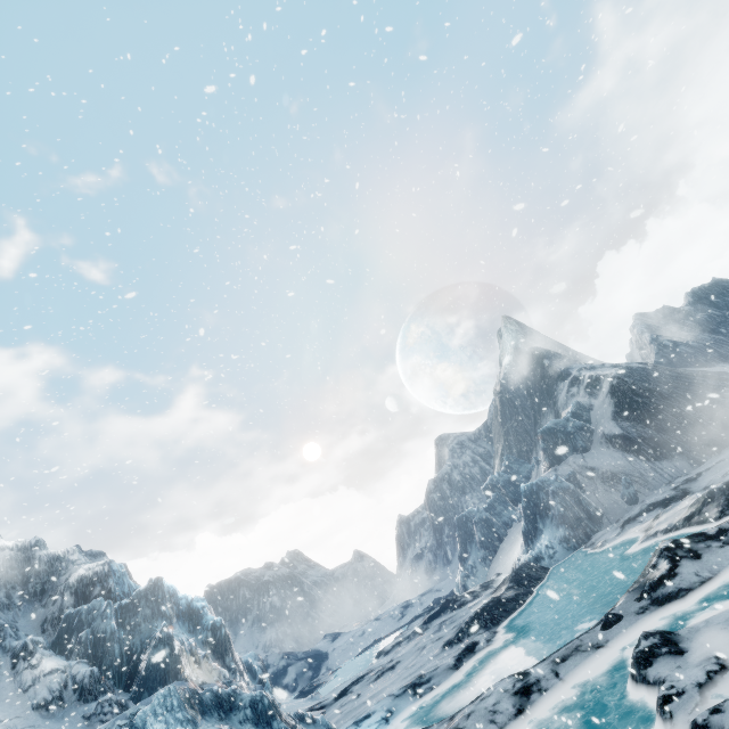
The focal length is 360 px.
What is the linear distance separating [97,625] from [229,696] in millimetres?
18344

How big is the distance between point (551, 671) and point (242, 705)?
1462 cm

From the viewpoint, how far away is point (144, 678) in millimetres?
25250

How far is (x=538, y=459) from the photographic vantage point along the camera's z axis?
48.7 metres

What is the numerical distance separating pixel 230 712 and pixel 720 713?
1934 cm

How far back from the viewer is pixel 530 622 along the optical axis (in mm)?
17391

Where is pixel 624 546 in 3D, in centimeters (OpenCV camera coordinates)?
(1481, 1033, 2073)

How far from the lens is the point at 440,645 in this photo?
21688 millimetres

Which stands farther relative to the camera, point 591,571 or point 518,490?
point 518,490

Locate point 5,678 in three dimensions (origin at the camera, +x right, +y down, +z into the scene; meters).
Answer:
(-23.28, 20.33, 23.61)

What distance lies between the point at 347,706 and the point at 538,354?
52.2 m

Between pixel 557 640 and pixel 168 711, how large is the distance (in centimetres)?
1631

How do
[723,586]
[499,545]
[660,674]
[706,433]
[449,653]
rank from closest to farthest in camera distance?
1. [660,674]
2. [723,586]
3. [449,653]
4. [706,433]
5. [499,545]

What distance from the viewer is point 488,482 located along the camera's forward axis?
52.3m

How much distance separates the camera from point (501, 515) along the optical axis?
45.5 meters

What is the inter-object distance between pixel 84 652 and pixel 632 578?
35.4 m

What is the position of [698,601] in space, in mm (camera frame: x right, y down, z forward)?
(8928, 6343, 9734)

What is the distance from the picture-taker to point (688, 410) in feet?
104

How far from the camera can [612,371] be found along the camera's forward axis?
139ft

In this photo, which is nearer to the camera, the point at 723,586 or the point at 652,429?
the point at 723,586

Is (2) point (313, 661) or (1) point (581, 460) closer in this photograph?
(1) point (581, 460)

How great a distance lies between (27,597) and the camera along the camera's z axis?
3194cm

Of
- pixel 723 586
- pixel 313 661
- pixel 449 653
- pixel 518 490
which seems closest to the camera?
pixel 723 586
